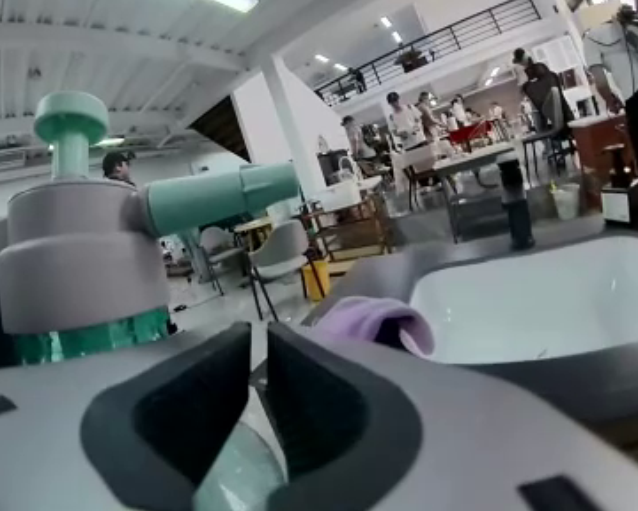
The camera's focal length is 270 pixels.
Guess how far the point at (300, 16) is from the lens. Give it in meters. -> Roughly 2.31 m
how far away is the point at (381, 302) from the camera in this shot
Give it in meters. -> Roughly 0.44 m
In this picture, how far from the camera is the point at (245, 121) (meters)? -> Roughly 3.54 m
